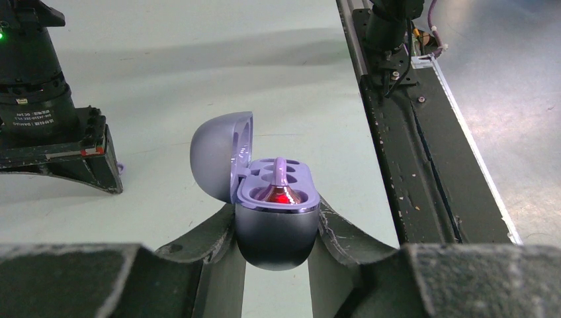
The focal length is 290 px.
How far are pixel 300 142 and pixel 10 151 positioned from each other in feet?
1.01

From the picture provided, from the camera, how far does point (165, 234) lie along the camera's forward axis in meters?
0.34

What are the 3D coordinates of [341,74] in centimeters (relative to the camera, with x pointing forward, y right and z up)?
(46.6, 9.6, 13.9)

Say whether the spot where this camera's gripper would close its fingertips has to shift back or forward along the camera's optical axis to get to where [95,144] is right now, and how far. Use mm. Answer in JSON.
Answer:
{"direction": "forward", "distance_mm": 138}

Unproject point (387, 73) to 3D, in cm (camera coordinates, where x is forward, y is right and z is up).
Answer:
(43.9, 16.2, 13.3)

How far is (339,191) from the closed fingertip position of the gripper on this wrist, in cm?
22.4

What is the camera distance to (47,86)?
253mm

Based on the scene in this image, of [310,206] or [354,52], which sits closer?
[310,206]

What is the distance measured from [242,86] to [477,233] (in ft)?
1.23

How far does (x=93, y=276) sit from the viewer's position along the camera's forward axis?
32mm

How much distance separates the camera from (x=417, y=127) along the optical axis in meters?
0.40

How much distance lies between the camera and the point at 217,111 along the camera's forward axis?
0.43 meters

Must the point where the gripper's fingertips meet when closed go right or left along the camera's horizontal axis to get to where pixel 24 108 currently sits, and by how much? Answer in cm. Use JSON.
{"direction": "left", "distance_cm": 22.7}

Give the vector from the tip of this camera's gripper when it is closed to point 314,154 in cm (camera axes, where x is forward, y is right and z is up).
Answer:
(24.0, 4.5, 2.6)

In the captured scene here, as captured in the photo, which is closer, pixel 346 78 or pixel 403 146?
pixel 403 146

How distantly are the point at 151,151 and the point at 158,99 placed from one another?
0.10 m

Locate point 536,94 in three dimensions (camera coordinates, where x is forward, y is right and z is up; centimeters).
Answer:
(43.0, 38.7, 9.9)

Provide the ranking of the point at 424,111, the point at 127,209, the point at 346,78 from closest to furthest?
1. the point at 127,209
2. the point at 424,111
3. the point at 346,78

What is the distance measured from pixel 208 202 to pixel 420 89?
35.6 cm

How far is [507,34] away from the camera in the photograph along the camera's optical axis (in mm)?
503

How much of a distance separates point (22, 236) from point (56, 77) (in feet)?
0.70

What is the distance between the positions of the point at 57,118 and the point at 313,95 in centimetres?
32.2

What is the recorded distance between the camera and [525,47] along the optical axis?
485mm

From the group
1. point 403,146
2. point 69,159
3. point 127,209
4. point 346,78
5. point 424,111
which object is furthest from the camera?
point 346,78

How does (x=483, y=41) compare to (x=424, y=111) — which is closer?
(x=424, y=111)

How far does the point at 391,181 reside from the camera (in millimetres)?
363

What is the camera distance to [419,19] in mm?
530
